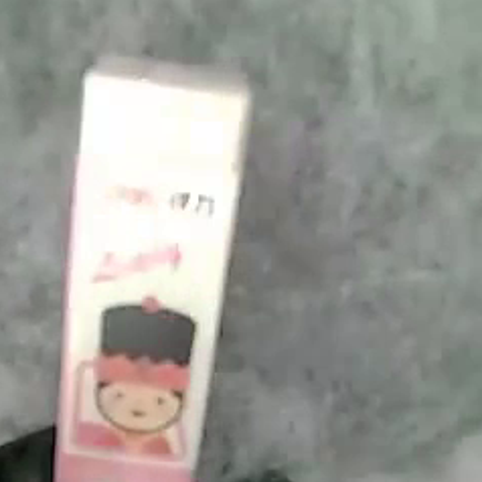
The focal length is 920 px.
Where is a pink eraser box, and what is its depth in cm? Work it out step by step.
Position in the image: (161, 158)
Edges: (66, 311), (217, 329)
Size in the image = √((217 − 66)² + (329 − 311)²) = 152 px
Actual size ≈ 1.8 cm
Depth = focal length × actual size ÷ size in the image = 920 × 1.8 ÷ 152 = 10.9 cm
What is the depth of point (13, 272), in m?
0.124
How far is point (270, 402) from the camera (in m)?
0.131
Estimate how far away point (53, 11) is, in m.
0.110
